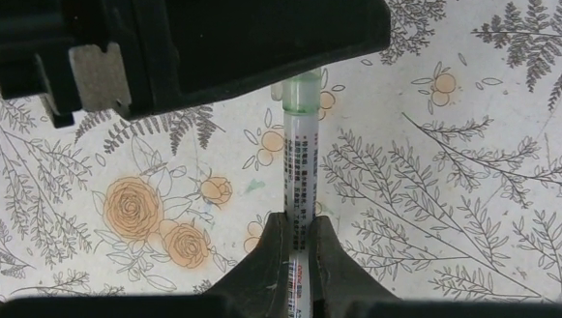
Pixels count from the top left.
the cap at pixel (303,93) or the surface at (106,293) farther away:
the surface at (106,293)
the surface at (342,224) observed depth:
22.6 centimetres
depth of the surface at (416,45):
20.9 centimetres
range to the surface at (170,69):
7.6 centimetres
measured depth of the surface at (65,139):
26.7 centimetres
